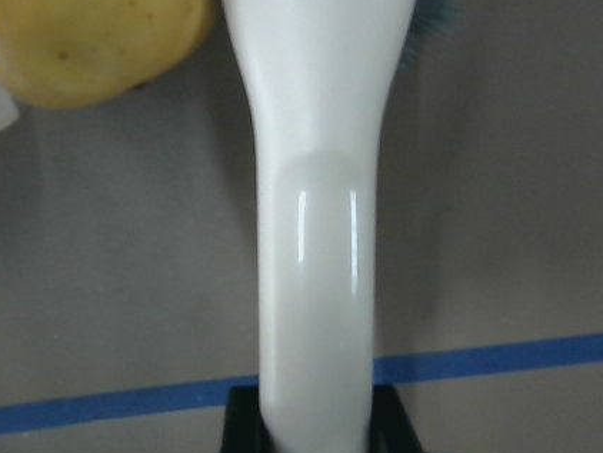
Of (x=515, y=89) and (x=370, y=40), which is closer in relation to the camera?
(x=370, y=40)

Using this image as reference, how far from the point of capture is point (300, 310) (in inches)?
5.07

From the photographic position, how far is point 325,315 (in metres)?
0.129

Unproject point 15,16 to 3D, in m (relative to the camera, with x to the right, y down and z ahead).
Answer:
(-0.053, -0.039, 0.119)

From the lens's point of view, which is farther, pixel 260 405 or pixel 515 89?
pixel 515 89

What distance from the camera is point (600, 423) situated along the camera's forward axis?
0.209 metres

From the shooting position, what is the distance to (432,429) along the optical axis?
0.208 m

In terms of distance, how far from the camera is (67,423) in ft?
0.668

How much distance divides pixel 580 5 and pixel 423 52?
0.124ft

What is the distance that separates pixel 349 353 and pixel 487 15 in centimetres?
8.7

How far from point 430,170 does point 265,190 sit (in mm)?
59

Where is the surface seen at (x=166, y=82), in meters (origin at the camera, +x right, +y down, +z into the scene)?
(-0.033, -0.036, 0.161)

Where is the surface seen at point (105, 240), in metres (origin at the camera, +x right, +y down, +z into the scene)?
(-0.054, 0.004, 0.179)

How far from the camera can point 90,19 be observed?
0.393 feet

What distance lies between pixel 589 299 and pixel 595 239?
1.8 cm

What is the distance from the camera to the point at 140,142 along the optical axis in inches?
6.60

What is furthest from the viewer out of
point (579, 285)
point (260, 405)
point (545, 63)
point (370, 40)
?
point (579, 285)

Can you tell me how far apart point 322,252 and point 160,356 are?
0.290 feet

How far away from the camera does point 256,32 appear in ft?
0.391

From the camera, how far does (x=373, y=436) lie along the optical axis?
146 mm

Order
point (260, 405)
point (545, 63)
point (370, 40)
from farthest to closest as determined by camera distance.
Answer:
point (545, 63) > point (260, 405) > point (370, 40)

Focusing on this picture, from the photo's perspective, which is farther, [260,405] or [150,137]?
[150,137]
